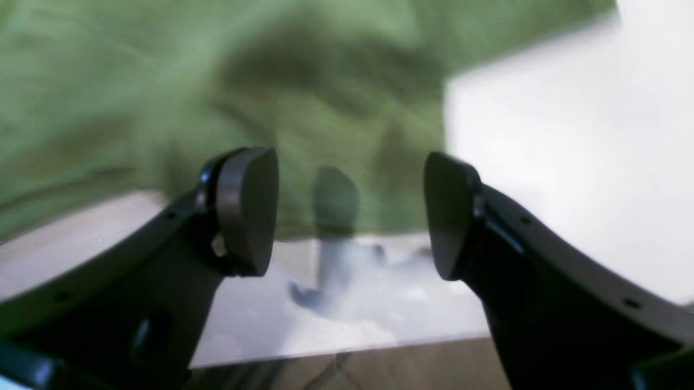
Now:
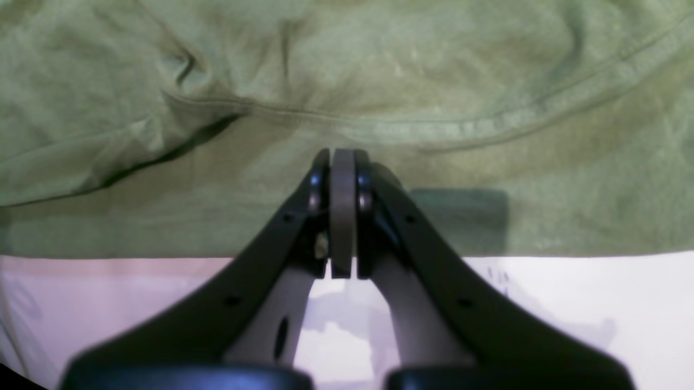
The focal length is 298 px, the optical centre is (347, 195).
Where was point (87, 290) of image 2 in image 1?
[51, 260]
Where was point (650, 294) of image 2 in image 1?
[497, 117]
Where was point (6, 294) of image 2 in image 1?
out of view
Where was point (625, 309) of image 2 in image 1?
[479, 138]
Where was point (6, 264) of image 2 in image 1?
out of view
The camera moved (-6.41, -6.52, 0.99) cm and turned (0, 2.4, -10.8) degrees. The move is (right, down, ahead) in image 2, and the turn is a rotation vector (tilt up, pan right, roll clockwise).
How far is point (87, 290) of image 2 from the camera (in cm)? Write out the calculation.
Same point in image 1: (51, 260)
Lens distortion: small
Corrected for the turn = (51, 260) rotated by (0, -2.4, 10.8) degrees = (18, 203)
Parallax in y = 203 - 290 = -87 px
Pixels from centre = 203 - 195 = 8 px
Depth = (focal length · move down - pixels from centre · move ahead) / parallax = (298 · (-6.52) - 8 · 0.99) / (-87) = (-1942.96 - 7.92) / (-87) = -1950.88 / (-87) = 22.4 cm
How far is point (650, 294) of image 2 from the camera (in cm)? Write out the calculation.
Same point in image 1: (497, 117)
Lens distortion: small
Corrected for the turn = (497, 117) rotated by (0, -2.4, 10.8) degrees = (493, 146)
Parallax in x = 493 - 650 = -157 px
Pixels from centre = 493 - 347 = 146 px
Depth = (focal length · move right - pixels from centre · move ahead) / parallax = (298 · (-6.41) - 146 · 0.99) / (-157) = (-1910.18 - 144.54) / (-157) = -2054.72 / (-157) = 13.1 cm
